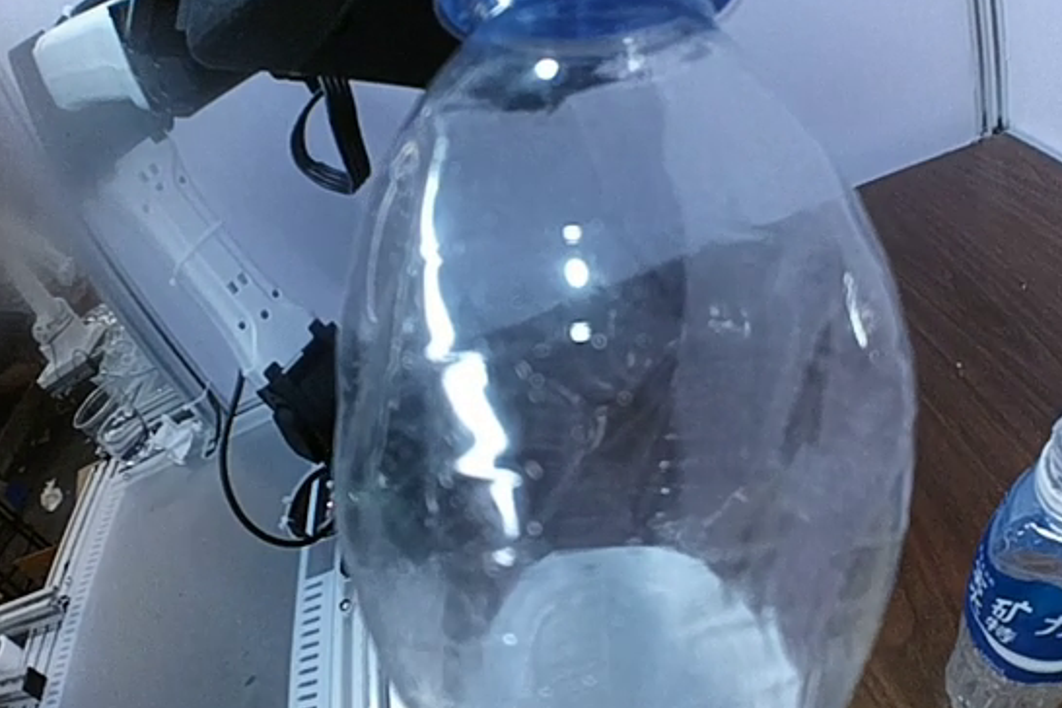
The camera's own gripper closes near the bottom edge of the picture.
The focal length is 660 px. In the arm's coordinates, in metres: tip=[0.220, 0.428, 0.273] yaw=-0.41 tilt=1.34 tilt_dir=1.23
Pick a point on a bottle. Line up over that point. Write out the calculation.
Bottle: pixel (625, 463)
Spot straight below the gripper: (634, 697)
Error right in the picture ≈ 0.016 m
Error up in the picture ≈ -0.004 m
Picture right, in the arm's axes = (cos(yaw), sin(yaw)) = (cos(-0.41), sin(-0.41)) = (0.917, -0.399)
Picture up, in the arm's axes = (-sin(yaw), cos(yaw)) = (0.399, 0.917)
Move = error right × picture right + error up × picture up = 0.016 × (0.917, -0.399) + (-0.004) × (0.399, 0.917) = (0.013, -0.010) m
Goal = tip + move = (0.220, 0.428) + (0.013, -0.010) = (0.233, 0.418) m
Length of the move = √(0.013² + (-0.010)²) = 0.016 m
Lined up to begin with (within 0.02 m)? 0.016 < 0.02, so yes
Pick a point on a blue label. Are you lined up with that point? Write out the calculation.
Blue label: pixel (1039, 631)
Spot straight below the gripper: (634, 697)
Error right in the picture ≈ 0.103 m
Error up in the picture ≈ 0.037 m
Picture right, in the arm's axes = (cos(yaw), sin(yaw)) = (cos(-0.41), sin(-0.41)) = (0.917, -0.399)
Picture up, in the arm's axes = (-sin(yaw), cos(yaw)) = (0.399, 0.917)
Move = error right × picture right + error up × picture up = 0.103 × (0.917, -0.399) + 0.037 × (0.399, 0.917) = (0.109, -0.007) m
Goal = tip + move = (0.220, 0.428) + (0.109, -0.007) = (0.329, 0.421) m
Length of the move = √(0.109² + (-0.007)²) = 0.109 m
Lined up (within 0.02 m)? 0.109 ≥ 0.02, so no
